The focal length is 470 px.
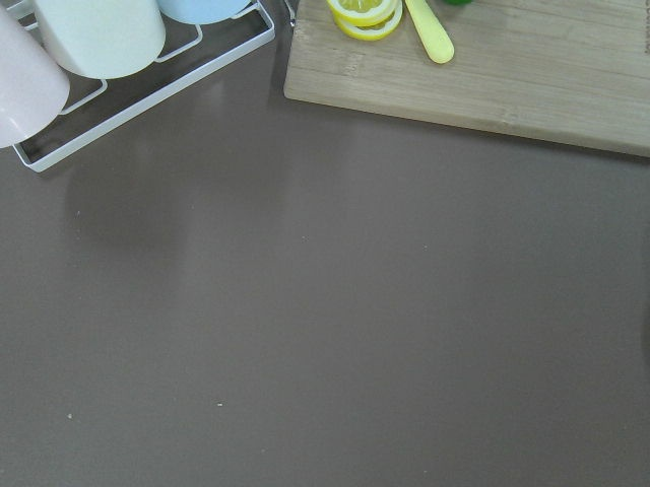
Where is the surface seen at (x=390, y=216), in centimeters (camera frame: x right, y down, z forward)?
(5.3, -2.4, 38.5)

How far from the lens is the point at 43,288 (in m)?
0.361

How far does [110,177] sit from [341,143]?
189mm

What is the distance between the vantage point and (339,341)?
0.367 meters

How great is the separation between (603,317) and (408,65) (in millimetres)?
260

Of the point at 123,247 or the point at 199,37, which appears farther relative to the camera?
the point at 199,37

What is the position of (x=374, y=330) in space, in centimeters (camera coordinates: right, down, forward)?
(3.8, 6.6, 37.0)

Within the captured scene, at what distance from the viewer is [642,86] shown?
40.0 centimetres

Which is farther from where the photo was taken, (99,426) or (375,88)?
(375,88)

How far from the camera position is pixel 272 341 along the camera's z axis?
364 mm

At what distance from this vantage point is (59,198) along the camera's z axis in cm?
37.3

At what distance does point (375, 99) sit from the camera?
0.385 metres

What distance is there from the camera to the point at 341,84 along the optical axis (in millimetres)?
385

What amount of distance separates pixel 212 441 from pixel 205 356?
6.2 cm

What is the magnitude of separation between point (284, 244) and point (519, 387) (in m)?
0.215

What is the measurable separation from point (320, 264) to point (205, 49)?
206mm

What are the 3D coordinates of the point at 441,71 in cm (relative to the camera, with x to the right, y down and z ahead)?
(9.6, -14.5, 39.2)

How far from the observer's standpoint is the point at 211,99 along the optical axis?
1.292ft

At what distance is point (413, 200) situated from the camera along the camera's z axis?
0.389 meters

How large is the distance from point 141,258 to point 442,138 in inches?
10.39
